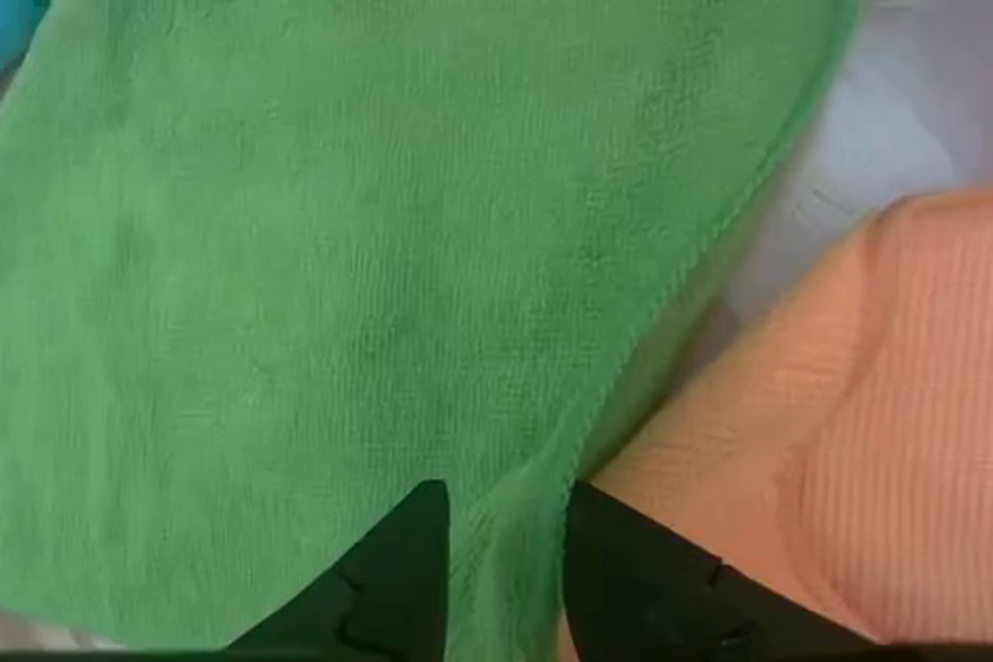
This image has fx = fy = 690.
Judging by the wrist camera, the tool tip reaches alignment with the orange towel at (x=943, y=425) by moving up.
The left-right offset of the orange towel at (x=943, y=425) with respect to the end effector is 2.9 inches to the right.
